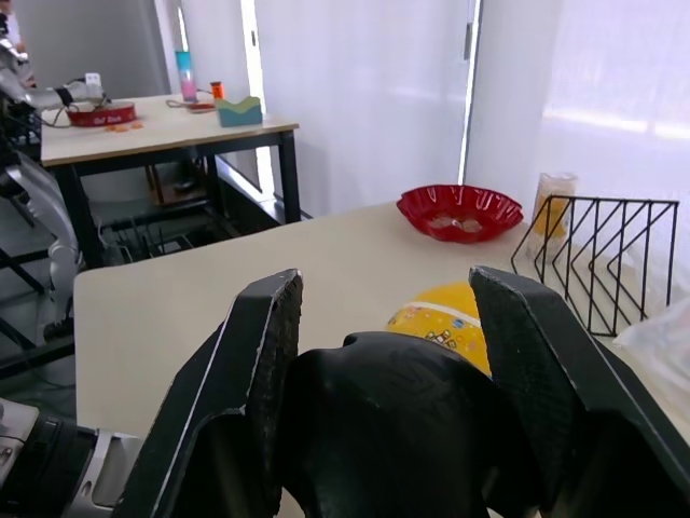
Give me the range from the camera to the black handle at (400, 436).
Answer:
6.3 cm
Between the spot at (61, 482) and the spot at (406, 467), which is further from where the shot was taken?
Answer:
The spot at (61, 482)
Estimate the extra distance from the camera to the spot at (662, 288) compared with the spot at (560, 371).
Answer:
55.0 cm
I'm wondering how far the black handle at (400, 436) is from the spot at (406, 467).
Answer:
0.4 cm
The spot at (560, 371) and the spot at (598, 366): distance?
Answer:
0.6 cm
